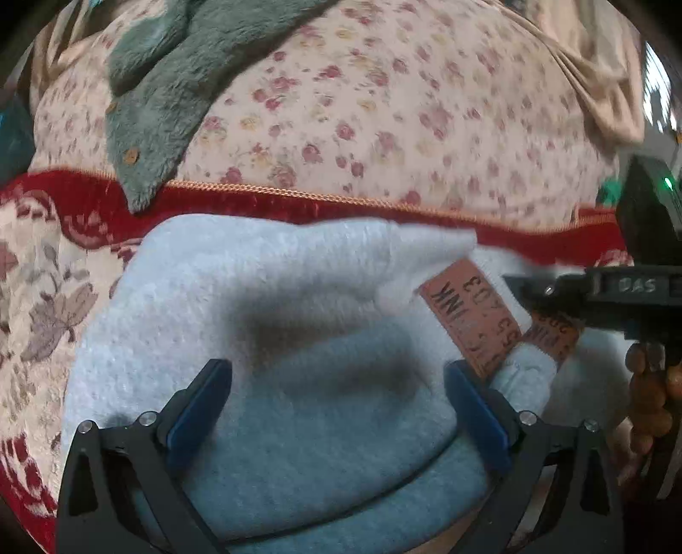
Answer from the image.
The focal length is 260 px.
> Measure the red floral bed cover seen at <256, 205> to the floral bedspread seen at <384, 107>, straight line. Reply in plain English.
Looks like 24.0 cm.
> Give me the range from the camera to the floral bedspread seen at <384, 107>. Reply in plain English.
Depth: 32.3 cm.
> Is the red floral bed cover seen at <256, 205> more than 40 cm from where the picture was taken?
nope
